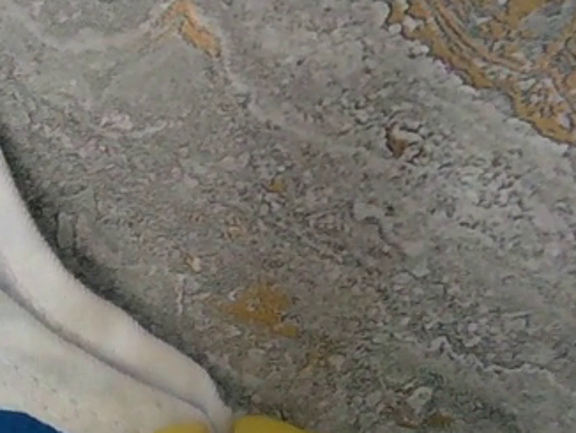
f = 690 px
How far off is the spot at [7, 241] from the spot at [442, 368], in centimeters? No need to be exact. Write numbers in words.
six centimetres
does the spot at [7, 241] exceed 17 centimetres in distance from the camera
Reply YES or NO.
NO
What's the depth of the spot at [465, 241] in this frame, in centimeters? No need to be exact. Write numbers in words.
nine centimetres
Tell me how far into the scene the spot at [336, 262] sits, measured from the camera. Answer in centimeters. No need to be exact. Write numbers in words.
nine centimetres
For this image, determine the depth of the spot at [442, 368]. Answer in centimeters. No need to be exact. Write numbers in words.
nine centimetres
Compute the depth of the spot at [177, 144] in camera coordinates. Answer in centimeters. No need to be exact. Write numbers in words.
nine centimetres
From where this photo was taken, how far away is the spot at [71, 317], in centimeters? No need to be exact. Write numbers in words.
nine centimetres
